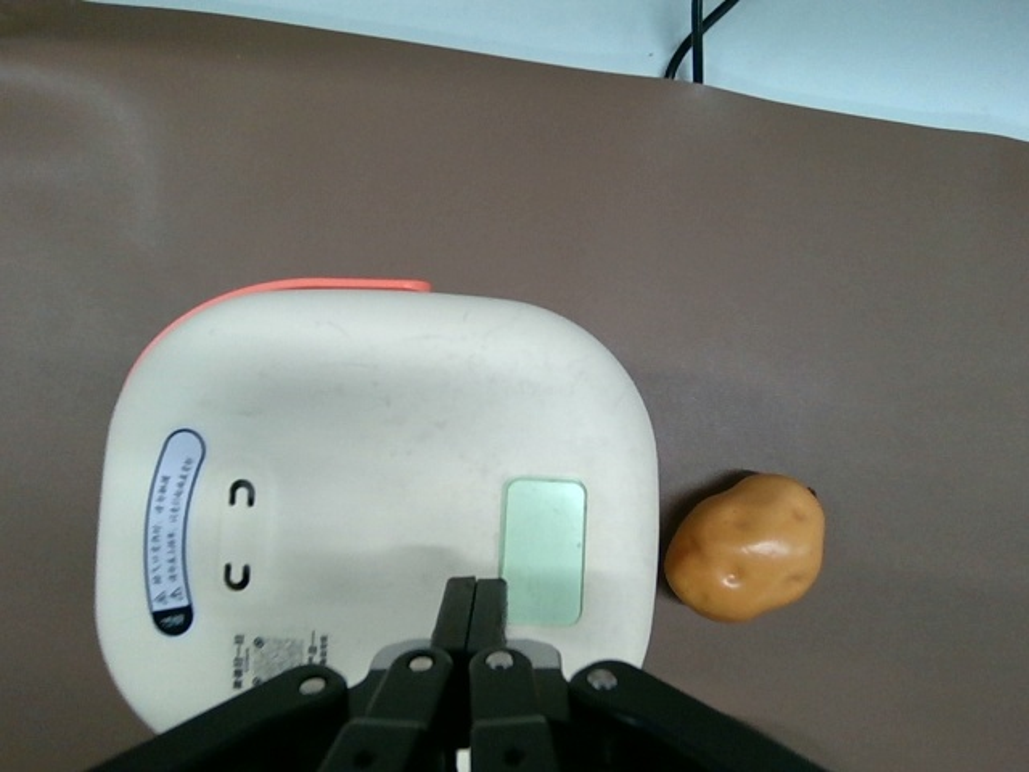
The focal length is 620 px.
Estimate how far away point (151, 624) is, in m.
0.193
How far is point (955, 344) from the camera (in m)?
0.378
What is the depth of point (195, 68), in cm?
39.8
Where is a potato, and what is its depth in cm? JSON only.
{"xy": [745, 554], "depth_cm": 31.7}
